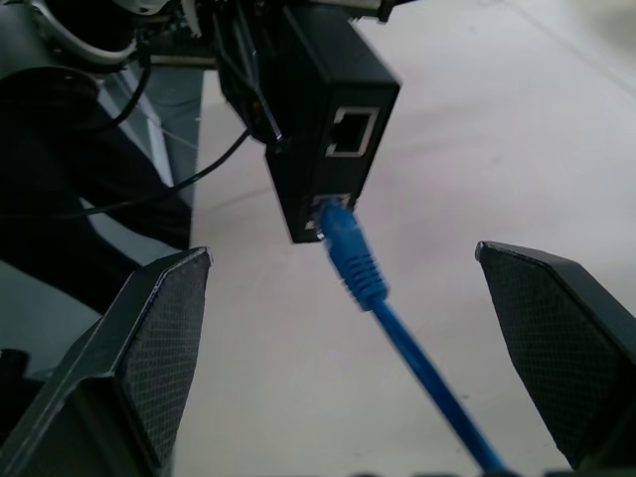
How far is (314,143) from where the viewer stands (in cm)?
9.3

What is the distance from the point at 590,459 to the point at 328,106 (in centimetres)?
8.0

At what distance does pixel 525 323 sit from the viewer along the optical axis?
81 millimetres

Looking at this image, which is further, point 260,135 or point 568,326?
point 260,135

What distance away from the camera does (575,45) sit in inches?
14.31

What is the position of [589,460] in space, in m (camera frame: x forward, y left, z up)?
(0.063, -0.045, -0.036)

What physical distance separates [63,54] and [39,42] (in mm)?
13

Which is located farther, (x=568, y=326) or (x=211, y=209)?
(x=211, y=209)

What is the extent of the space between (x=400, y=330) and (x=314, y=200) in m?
0.040

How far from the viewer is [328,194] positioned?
0.104 meters

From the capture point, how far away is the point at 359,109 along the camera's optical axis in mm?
87

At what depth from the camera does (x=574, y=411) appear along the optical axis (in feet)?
0.217

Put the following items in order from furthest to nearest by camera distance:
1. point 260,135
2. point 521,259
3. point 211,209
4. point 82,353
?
point 211,209, point 260,135, point 521,259, point 82,353

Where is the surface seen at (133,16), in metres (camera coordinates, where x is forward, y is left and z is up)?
(0.228, 0.105, 0.131)

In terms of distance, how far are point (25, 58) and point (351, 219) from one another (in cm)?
24.7

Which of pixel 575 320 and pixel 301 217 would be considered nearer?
pixel 575 320

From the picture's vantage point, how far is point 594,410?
0.062 metres

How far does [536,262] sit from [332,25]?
7.4 cm

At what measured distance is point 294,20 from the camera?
0.098m

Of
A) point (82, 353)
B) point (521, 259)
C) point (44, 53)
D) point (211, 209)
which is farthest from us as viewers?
point (211, 209)

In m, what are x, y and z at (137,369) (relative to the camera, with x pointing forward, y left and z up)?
(0.061, 0.027, -0.020)

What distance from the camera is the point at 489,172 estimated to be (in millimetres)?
270

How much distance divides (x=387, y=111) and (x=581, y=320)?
0.184 feet
